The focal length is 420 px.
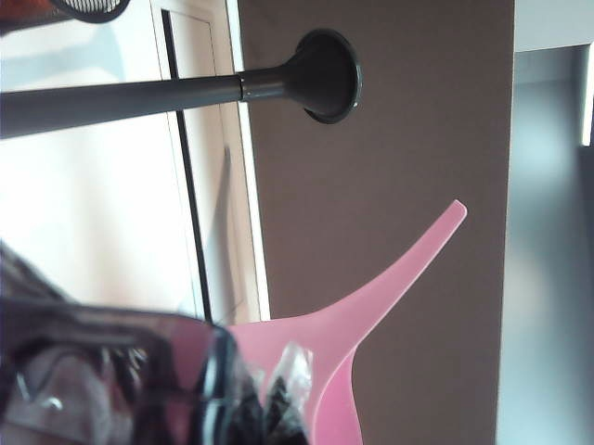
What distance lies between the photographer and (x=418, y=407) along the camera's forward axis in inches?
22.85

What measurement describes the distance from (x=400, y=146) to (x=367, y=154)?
0.139ft

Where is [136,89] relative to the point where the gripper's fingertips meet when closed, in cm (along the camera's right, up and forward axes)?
(-7.4, 10.3, 11.6)

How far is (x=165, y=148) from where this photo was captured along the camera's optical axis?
0.452 meters

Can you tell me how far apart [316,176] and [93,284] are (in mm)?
304

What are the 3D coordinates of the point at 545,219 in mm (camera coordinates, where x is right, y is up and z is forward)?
(2484, 19, 4340)

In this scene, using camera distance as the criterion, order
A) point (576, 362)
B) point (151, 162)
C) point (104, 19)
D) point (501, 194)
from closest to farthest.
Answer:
point (104, 19)
point (151, 162)
point (501, 194)
point (576, 362)

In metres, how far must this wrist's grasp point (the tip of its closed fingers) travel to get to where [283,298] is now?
0.541

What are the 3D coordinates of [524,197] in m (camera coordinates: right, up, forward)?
(2.338, 0.244, 4.460)

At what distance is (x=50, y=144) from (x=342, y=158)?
0.329 metres

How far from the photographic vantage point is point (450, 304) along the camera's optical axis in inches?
20.85

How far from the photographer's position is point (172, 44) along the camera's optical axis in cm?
45.9

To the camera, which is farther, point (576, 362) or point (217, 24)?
point (576, 362)

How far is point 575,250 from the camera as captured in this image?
13.727 ft

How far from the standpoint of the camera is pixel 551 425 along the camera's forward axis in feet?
13.570

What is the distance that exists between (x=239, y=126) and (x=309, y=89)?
0.368 meters

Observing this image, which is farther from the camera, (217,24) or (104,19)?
(217,24)

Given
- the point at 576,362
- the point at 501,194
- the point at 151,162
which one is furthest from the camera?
the point at 576,362

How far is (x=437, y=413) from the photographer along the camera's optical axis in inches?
22.49

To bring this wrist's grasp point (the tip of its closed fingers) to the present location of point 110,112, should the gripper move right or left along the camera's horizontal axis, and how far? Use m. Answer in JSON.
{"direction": "left", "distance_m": 0.086}

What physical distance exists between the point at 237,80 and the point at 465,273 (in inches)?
15.48

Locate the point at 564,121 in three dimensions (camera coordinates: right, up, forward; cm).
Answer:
(270.5, 102.4, 437.0)

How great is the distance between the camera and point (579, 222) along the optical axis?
13.800ft

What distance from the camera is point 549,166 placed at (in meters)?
4.397

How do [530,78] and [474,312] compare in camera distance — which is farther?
[530,78]

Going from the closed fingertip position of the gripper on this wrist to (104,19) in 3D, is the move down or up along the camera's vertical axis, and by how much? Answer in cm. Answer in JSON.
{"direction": "up", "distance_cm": 15.6}

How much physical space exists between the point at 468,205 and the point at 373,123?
14.9cm
